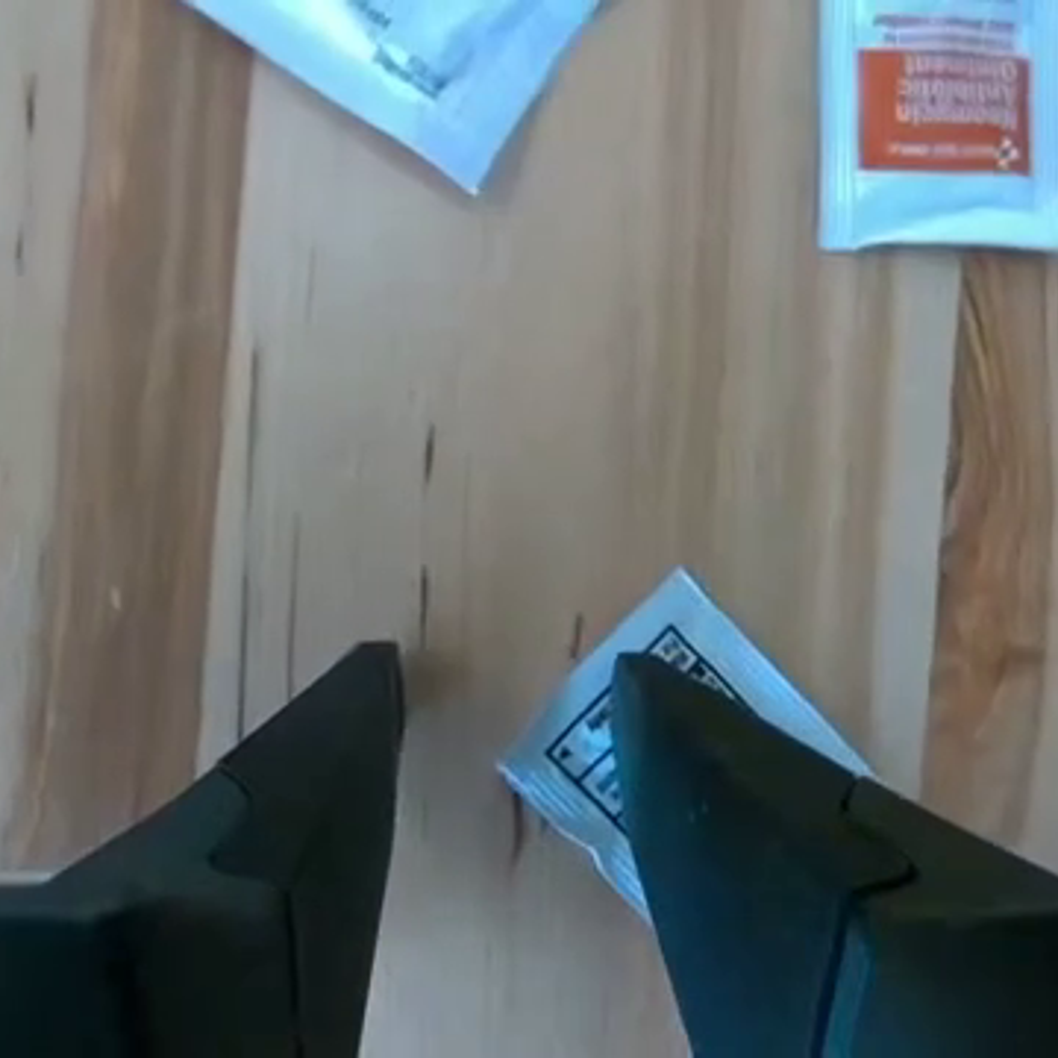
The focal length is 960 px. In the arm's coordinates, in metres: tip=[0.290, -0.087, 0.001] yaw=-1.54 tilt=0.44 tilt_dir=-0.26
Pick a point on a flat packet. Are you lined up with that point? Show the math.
Flat packet: pixel (583, 742)
Spot straight below the gripper: (512, 696)
Gap right in the picture: about 0.009 m
Gap up in the picture: about -0.006 m
Picture right, in the arm's axes = (cos(yaw), sin(yaw)) = (cos(-1.54), sin(-1.54)) = (0.031, -1.000)
Picture up, in the arm's axes = (-sin(yaw), cos(yaw)) = (1.000, 0.031)
Move = gap right * picture right + gap up * picture up = 0.009 * (0.031, -1.000) + (-0.006) * (1.000, 0.031) = (-0.006, -0.009) m
Target = tip + move = (0.290, -0.087) + (-0.006, -0.009) = (0.284, -0.096) m
Length of the move = sqrt((-0.006)^2 + (-0.009)^2) = 0.011 m
Lined up (within 0.02 m)? 0.011 < 0.02, so yes
